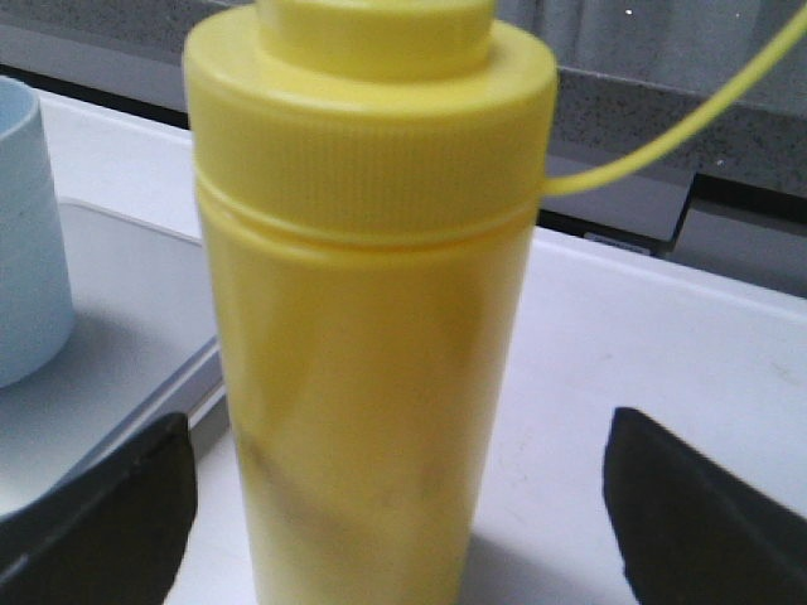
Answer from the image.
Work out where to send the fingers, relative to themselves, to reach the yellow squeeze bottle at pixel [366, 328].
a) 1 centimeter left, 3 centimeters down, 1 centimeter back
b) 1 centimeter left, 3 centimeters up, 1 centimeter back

b)

